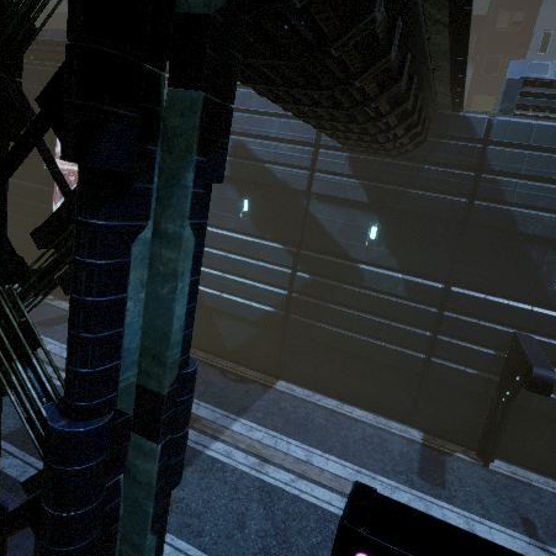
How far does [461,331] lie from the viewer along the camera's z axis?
14169mm

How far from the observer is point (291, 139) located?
15766 millimetres

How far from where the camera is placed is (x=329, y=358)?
1673 cm

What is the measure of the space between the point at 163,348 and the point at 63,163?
21.7 meters

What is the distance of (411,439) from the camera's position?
14846 mm

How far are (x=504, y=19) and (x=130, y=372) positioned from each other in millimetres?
35717

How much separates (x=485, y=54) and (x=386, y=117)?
26.9 meters

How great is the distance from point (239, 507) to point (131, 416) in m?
9.07

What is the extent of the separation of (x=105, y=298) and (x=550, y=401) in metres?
15.6

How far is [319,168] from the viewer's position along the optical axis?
50.7 feet

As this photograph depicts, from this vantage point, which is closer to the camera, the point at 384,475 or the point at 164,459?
the point at 164,459

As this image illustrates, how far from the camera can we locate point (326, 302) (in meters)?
16.3

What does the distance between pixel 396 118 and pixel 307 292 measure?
867cm

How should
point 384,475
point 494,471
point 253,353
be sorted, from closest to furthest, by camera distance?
point 384,475 < point 494,471 < point 253,353

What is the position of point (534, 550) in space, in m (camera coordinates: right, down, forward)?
(7.08, 7.50, 10.65)

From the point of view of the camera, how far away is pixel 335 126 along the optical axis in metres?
10.4

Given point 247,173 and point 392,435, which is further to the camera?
point 247,173

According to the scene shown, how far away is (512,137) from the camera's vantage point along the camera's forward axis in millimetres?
12584

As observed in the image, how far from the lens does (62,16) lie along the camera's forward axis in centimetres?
3812

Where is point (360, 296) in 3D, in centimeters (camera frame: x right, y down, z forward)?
(331, 71, 1555)

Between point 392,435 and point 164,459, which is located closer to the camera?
point 164,459

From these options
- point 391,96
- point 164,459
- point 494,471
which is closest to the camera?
point 164,459

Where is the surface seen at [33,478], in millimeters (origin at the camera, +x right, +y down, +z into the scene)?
(-2835, 2336, 4835)
